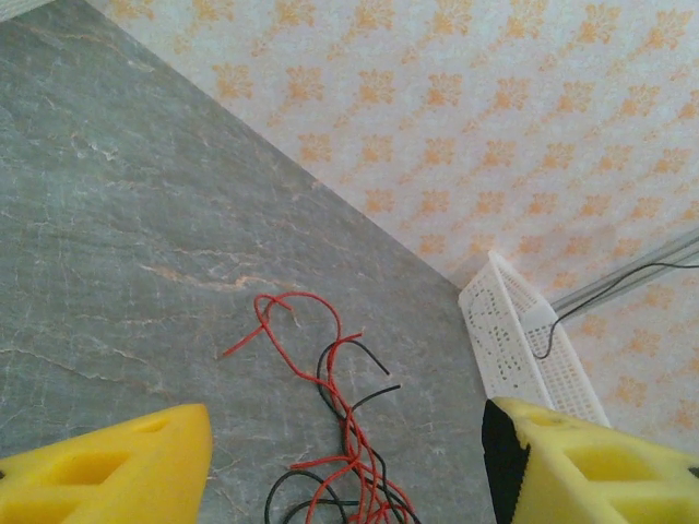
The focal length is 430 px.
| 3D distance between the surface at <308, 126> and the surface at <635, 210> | 58.9 cm. |
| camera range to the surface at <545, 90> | 59.0 cm. |
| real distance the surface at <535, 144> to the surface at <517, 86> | 10.4 cm. |
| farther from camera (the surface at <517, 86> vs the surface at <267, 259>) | The surface at <517, 86>. |
